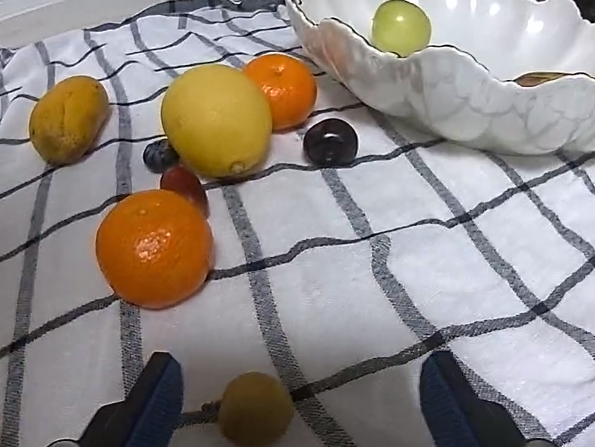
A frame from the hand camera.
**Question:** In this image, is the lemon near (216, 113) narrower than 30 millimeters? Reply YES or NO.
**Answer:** NO

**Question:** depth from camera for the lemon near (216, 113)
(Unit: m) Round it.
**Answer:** I'd estimate 0.21 meters.

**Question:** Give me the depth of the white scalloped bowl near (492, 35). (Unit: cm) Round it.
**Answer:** I'd estimate 37 centimeters.

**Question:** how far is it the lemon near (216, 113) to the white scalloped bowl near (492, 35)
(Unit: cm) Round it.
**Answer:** ~30 centimeters

